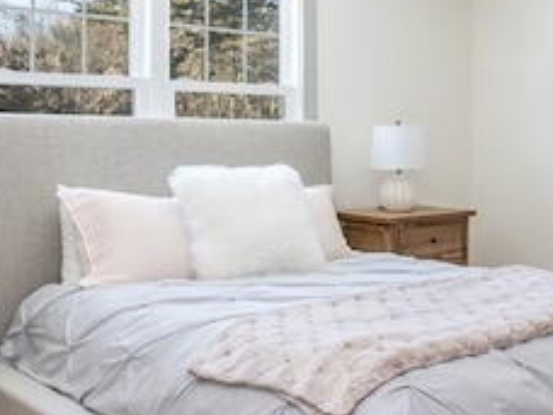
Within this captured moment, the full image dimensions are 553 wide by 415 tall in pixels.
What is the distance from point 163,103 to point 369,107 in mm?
1279

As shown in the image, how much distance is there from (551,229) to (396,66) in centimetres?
136

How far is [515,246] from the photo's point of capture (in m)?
5.20

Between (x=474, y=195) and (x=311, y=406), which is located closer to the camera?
(x=311, y=406)

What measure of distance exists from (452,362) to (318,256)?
156cm

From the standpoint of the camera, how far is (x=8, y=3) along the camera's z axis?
3821 mm

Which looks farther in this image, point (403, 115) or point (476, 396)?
point (403, 115)

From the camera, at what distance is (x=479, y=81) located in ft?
17.6

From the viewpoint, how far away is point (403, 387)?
6.43 feet

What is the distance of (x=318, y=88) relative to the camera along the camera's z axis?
4.68 m

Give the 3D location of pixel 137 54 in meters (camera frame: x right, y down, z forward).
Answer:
(-0.63, -0.72, 4.15)

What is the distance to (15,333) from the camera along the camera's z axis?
347 cm

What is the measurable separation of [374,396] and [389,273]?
1477mm

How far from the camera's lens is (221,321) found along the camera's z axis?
264 centimetres

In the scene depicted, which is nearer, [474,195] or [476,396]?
[476,396]

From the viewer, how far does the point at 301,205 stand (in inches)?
146

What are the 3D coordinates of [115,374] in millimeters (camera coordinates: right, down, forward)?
(-460, 494, 2751)

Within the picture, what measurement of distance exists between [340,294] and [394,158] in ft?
5.79

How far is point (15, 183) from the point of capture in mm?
3635

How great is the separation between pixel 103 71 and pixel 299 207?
1131 millimetres

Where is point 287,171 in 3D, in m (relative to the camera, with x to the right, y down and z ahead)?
(0.06, -0.16, 3.85)
